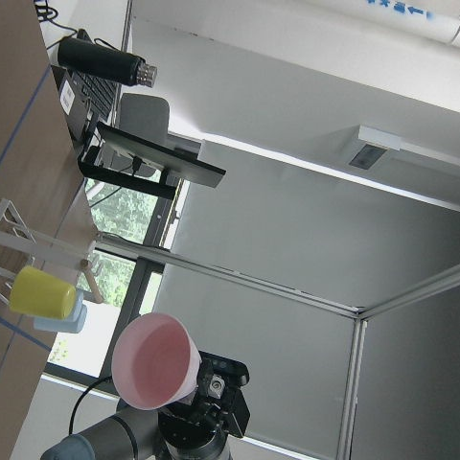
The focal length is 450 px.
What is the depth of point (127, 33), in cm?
150.2
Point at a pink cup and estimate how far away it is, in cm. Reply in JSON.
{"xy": [157, 358], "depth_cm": 55.2}
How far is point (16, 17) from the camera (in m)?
0.60
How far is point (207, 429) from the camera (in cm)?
57.2
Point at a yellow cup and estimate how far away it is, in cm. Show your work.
Pixel: (39, 294)
Opposite edges: (14, 285), (73, 305)
Size in the image = sqrt((73 - 14)^2 + (305 - 285)^2) = 62 px
Physical size ≈ 9.5 cm
Depth = focal length * physical size / size in the image = 450 * 9.5 / 62 = 69.0 cm
